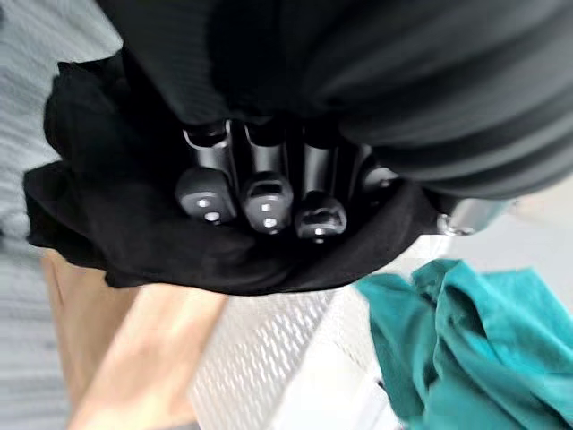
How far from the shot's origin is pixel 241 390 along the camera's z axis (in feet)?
0.83

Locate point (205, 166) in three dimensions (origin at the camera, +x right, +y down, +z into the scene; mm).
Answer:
(-27, -17, 81)

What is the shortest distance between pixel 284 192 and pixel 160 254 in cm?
4.5

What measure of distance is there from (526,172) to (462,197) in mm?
20

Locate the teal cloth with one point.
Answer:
(456, 340)

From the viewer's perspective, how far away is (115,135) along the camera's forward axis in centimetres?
9.2

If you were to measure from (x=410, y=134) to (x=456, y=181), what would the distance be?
0.02 m

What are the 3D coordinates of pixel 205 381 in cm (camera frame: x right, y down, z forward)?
(-9.5, 16.9, 29.1)

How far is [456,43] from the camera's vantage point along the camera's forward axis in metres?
0.04

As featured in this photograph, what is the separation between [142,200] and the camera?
8.6 centimetres

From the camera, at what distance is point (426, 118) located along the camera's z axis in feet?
0.19

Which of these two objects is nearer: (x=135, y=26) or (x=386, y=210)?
(x=135, y=26)

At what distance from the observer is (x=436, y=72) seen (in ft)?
0.16

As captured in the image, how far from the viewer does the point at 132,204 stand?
3.38 inches

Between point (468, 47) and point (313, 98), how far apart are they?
0.109 feet

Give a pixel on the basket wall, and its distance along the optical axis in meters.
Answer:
(269, 349), 0.246 meters

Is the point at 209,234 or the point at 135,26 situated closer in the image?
the point at 135,26

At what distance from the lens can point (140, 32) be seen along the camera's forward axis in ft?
0.20

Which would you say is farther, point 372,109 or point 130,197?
point 130,197

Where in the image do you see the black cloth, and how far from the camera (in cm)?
(98, 188), 8.6 cm
